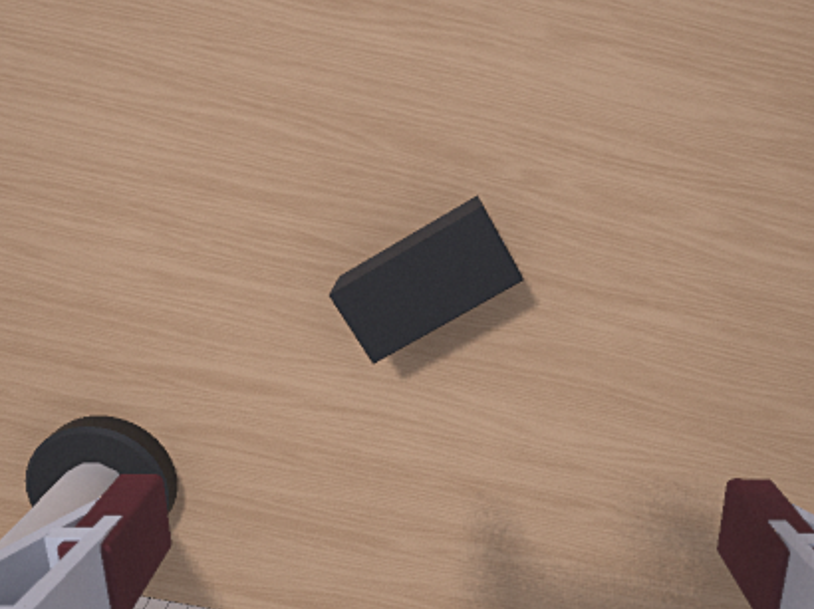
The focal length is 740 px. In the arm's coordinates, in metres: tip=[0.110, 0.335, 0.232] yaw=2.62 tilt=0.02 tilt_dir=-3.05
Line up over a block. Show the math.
Block: at (425, 280)
Where the gripper would land: (436, 258)
Gap right in the image: about -0.006 m
Gap up in the image: about -0.012 m
Image right, in the arm's axes = (cos(yaw), sin(yaw)) = (cos(2.62), sin(2.62)) = (-0.867, 0.498)
Image up, in the arm's axes = (-sin(yaw), cos(yaw)) = (-0.498, -0.867)
Move = gap right * image right + gap up * image up = -0.006 * (-0.867, 0.498) + (-0.012) * (-0.498, -0.867) = (0.011, 0.007) m
Goal = tip + move = (0.110, 0.335) + (0.011, 0.007) = (0.121, 0.342) m
Distance to move = sqrt(0.011^2 + 0.007^2) = 0.013 m
Already lined up (within 0.02 m)? 0.013 < 0.02, so yes
